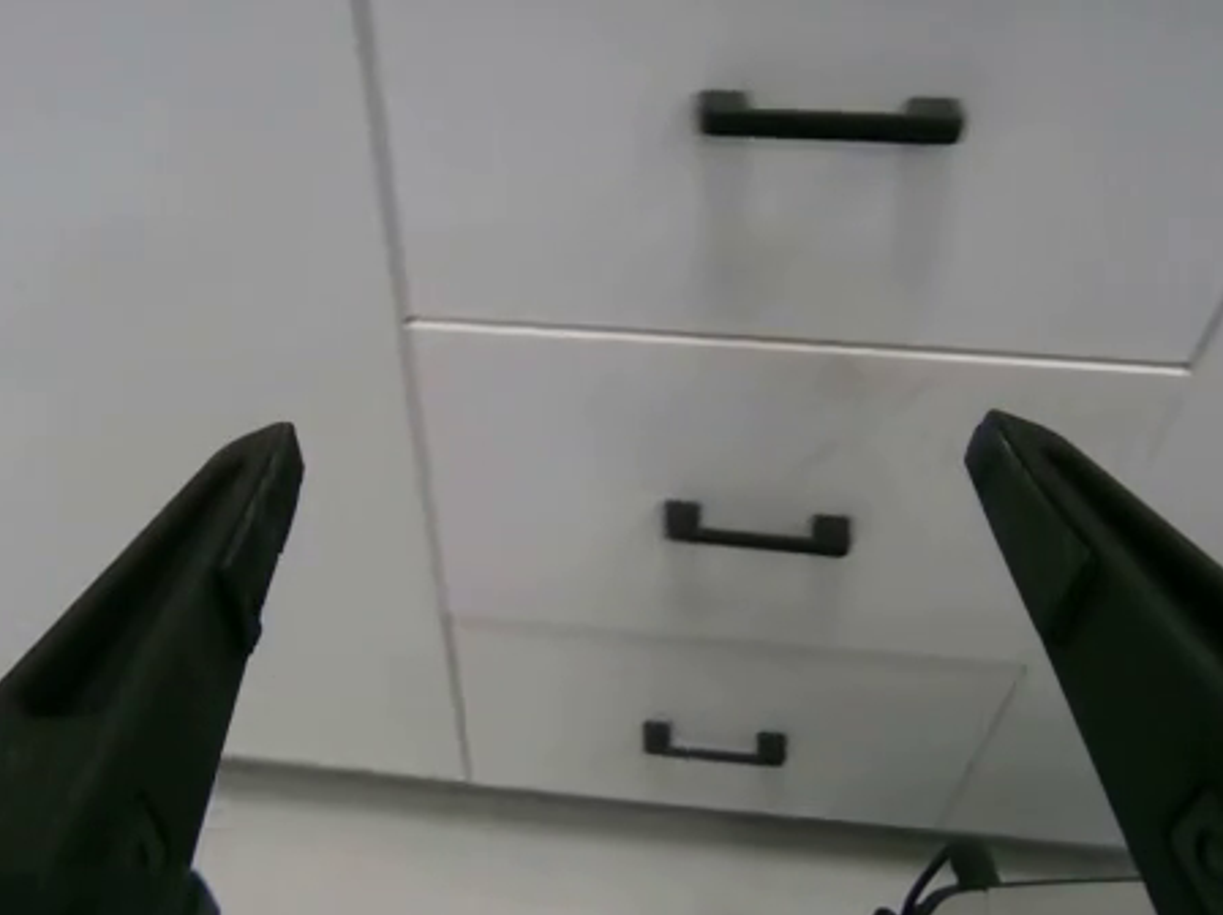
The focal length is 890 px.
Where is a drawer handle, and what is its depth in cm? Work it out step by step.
Pixel: (927, 123)
Edge pixels: (695, 112), (962, 123)
Size in pixels = √((962 − 695)² + (123 − 112)²) = 267 px
Actual size ≈ 10.3 cm
Depth = focal length × actual size / size in pixels = 890 × 10.3 / 267 = 34.3 cm
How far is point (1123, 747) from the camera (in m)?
0.10
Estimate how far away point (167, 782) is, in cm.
8.6
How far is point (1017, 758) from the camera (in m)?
0.62
